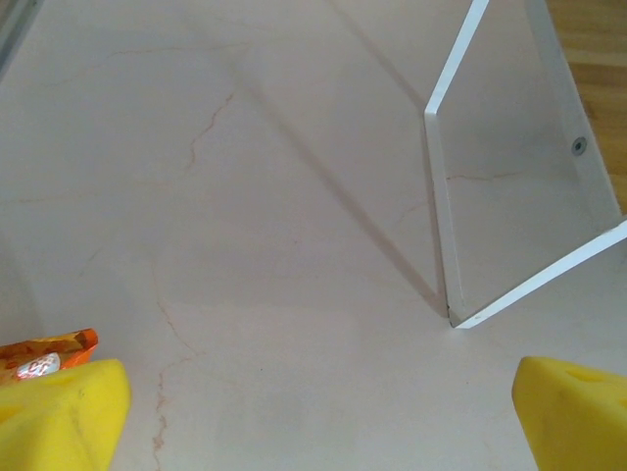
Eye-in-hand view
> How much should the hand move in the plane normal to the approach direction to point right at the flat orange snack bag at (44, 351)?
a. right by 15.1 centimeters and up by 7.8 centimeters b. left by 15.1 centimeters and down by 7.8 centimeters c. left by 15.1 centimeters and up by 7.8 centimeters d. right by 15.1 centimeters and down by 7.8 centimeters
b.
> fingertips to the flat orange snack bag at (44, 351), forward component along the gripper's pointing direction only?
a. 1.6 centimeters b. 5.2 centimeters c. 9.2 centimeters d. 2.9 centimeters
c.
